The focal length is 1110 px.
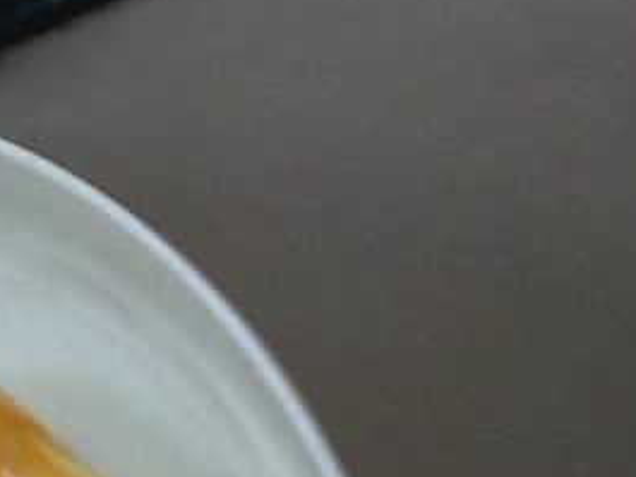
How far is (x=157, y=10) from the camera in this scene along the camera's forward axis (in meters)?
0.206

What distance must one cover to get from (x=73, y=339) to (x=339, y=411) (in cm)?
4.9

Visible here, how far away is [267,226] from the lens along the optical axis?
0.203 meters

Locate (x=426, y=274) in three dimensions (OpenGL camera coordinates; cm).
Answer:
(1.9, -0.6, -19.9)

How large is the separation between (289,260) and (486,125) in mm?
43

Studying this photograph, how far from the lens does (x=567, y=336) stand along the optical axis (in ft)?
0.643

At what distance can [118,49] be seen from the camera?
8.15 inches

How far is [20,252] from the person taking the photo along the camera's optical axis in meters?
0.194

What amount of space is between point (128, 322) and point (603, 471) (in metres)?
0.086

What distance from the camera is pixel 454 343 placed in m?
0.198

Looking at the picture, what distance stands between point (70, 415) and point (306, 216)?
5.4cm

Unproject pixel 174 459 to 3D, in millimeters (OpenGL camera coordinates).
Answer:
(-24, -37, -189)

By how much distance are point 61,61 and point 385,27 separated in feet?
0.202

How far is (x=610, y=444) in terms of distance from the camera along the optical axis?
19.5 centimetres

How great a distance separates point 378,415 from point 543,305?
35 millimetres

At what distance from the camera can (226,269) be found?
204mm

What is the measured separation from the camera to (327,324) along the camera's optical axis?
0.201 m

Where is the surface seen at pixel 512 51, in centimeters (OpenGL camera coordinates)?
(3.5, 3.4, -19.7)
